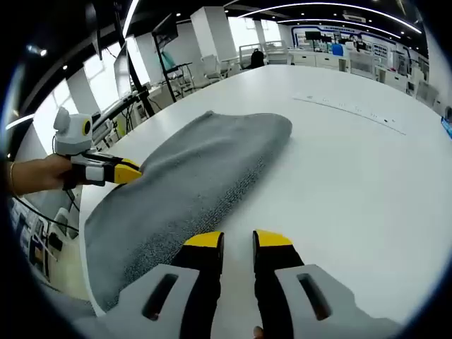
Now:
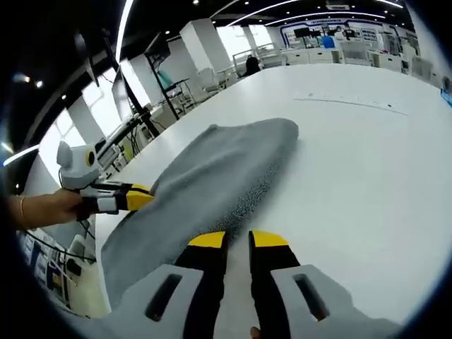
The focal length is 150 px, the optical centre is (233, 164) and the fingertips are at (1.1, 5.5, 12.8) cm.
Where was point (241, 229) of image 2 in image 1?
[228, 214]
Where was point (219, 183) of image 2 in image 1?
[212, 166]
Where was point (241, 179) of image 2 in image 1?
[232, 167]
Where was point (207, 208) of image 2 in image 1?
[196, 190]
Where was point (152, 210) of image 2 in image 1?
[139, 186]
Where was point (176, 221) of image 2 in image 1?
[166, 198]
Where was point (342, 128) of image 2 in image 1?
[334, 133]
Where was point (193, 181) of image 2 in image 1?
[184, 163]
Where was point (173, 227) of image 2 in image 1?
[163, 204]
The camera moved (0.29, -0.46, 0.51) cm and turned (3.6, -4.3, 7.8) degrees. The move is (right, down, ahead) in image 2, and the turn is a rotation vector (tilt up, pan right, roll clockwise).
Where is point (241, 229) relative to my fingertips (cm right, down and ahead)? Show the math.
Same point in image 1: (228, 214)
Lens distortion: small
Without the rotation = (228, 214) rotated by (-3.6, 4.3, -7.8) degrees = (247, 224)
Disparity in x = 247 - 241 = 6 px, too small to triangulate
Depth by eye ≈ 13.7 cm
Right of the camera ≈ 0.7 cm
Down from the camera ≈ 6.4 cm
Offset = (right, down, depth) - fingertips = (0.7, 6.4, 13.7) - (1.1, 5.5, 12.8) = (-0.4, 0.9, 0.9) cm
Between the fingers? maybe
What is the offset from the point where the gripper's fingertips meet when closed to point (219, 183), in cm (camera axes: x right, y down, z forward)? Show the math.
Same point in image 1: (212, 166)
Lens distortion: small
Without the rotation = (212, 166) rotated by (-3.6, 4.3, -7.8) degrees = (224, 177)
Disparity in y = 177 - 183 = -6 px, too small to triangulate
Depth by eye ≈ 16.4 cm
Right of the camera = (x - centre x) × depth / focal length = (219 - 233) × 16.4 / 150 = -1.5 cm
Down from the camera = (y - centre y) × depth / focal length = (183 - 164) × 16.4 / 150 = 2.1 cm
Offset = (right, down, depth) - fingertips = (-1.5, 2.1, 16.4) - (1.1, 5.5, 12.8) = (-2.6, -3.4, 3.6) cm
Between the fingers? no
